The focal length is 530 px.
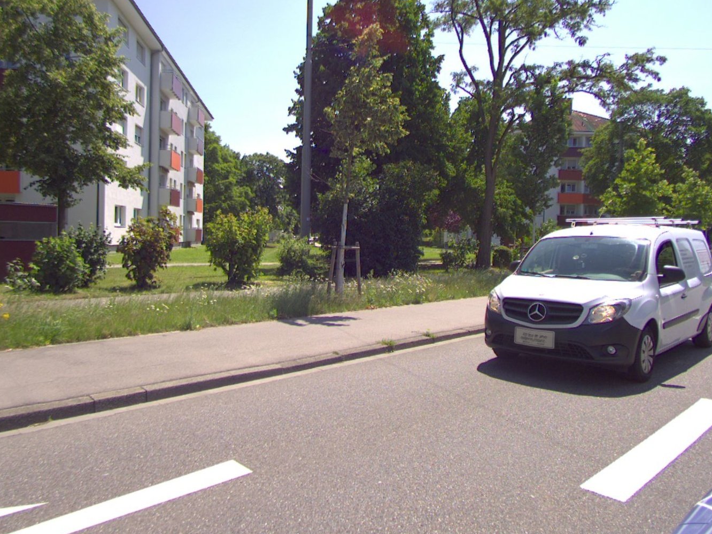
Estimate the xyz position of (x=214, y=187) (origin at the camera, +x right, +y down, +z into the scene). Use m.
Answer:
(-18.54, -10.05, 67.63)

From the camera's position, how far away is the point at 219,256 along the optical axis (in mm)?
14077

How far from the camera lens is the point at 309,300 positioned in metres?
10.2

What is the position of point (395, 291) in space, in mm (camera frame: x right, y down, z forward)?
(858, 531, 12234)

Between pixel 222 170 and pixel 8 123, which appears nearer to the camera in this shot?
pixel 8 123

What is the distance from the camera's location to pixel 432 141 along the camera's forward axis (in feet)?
82.6

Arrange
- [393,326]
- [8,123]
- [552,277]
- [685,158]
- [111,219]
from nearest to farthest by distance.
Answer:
1. [552,277]
2. [393,326]
3. [8,123]
4. [111,219]
5. [685,158]

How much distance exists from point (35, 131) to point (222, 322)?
1498 centimetres

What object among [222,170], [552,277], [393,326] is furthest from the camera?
[222,170]

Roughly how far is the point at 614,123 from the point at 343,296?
44737 mm

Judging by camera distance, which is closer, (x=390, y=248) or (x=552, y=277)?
(x=552, y=277)

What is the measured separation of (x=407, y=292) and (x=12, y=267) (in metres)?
11.0

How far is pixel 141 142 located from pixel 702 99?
41.3 m

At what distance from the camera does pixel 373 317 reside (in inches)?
383

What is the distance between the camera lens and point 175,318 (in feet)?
26.7

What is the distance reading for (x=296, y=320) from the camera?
913cm

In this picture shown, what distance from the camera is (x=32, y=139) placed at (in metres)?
15.9

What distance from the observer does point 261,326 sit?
8.42 m

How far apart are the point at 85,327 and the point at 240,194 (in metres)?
63.8

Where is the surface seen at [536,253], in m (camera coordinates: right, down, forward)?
(2.50, -0.20, 7.84)

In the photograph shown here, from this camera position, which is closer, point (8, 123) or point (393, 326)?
point (393, 326)

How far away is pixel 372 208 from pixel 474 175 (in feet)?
43.3

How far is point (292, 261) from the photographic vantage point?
16.1 metres
